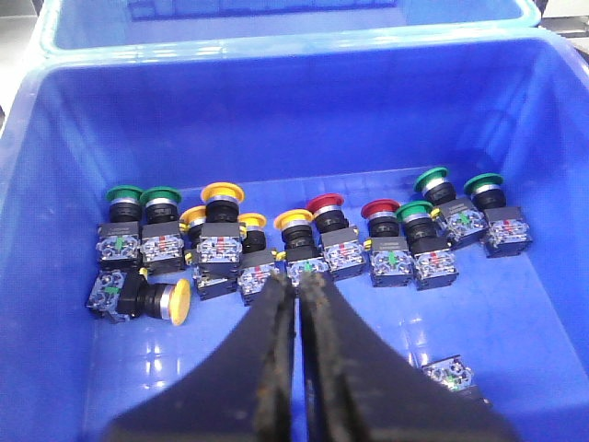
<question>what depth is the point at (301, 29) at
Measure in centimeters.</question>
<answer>Approx. 62.6 centimeters.</answer>
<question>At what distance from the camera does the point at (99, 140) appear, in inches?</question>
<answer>Approx. 15.5 inches.</answer>
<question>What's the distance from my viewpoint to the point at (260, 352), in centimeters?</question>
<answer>Approx. 7.6 centimeters.</answer>
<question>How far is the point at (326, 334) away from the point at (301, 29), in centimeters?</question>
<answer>Approx. 60.3 centimeters.</answer>
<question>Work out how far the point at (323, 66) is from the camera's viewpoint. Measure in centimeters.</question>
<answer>Approx. 36.9 centimeters.</answer>
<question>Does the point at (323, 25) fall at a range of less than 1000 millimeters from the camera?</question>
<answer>Yep.</answer>
